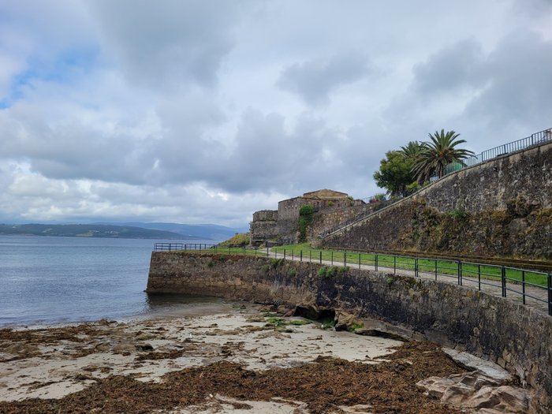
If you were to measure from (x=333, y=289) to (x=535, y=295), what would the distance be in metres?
10.9

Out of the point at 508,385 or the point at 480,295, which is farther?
the point at 480,295

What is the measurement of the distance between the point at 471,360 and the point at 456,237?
44.2ft

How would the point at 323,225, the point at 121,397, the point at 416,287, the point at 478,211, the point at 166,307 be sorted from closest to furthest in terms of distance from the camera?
1. the point at 121,397
2. the point at 416,287
3. the point at 478,211
4. the point at 166,307
5. the point at 323,225

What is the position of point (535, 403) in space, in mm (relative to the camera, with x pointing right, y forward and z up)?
(4867, 7637, -3689)

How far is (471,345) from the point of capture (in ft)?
37.6

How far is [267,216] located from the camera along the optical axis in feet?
183

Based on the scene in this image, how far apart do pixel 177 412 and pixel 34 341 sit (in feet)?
37.1

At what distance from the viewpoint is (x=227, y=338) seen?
1659 cm

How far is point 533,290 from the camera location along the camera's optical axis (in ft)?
39.4

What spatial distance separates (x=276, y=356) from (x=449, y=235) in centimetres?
1470

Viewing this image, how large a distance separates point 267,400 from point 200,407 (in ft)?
5.01

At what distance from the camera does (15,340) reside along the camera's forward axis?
55.2 ft

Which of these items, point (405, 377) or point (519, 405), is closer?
point (519, 405)

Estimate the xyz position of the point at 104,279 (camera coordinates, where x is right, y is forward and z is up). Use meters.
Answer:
(-19.36, 45.88, -8.19)

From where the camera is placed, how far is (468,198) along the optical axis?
23172 millimetres

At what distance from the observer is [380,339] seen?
15.4 meters

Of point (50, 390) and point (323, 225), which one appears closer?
point (50, 390)

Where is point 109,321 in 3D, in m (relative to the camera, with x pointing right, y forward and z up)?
(-9.07, 22.09, -6.22)

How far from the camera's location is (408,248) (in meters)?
27.1

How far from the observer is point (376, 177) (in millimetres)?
45719

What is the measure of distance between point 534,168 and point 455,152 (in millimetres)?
16205

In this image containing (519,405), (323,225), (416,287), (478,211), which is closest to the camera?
(519,405)
